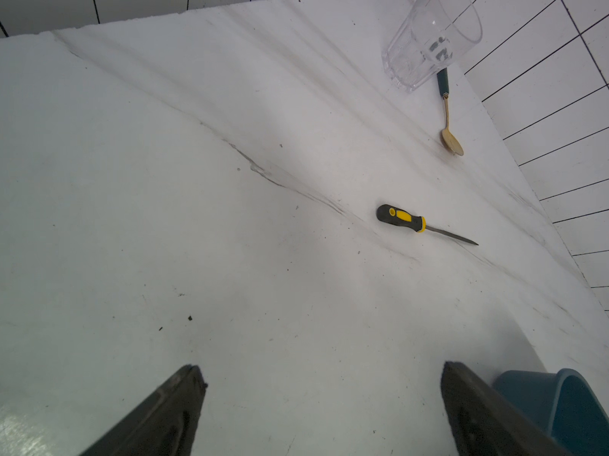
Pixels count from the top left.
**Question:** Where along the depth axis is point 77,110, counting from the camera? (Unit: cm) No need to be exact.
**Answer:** 16 centimetres.

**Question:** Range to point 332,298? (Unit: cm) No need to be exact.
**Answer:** 22 centimetres.

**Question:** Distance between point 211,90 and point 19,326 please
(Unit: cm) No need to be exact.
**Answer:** 18 centimetres.

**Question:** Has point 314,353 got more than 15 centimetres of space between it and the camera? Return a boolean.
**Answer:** True

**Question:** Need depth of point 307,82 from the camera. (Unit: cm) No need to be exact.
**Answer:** 26 centimetres.

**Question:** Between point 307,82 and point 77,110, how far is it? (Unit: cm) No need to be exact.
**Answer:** 19 centimetres.

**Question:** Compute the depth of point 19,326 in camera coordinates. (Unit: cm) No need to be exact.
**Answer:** 13 centimetres.

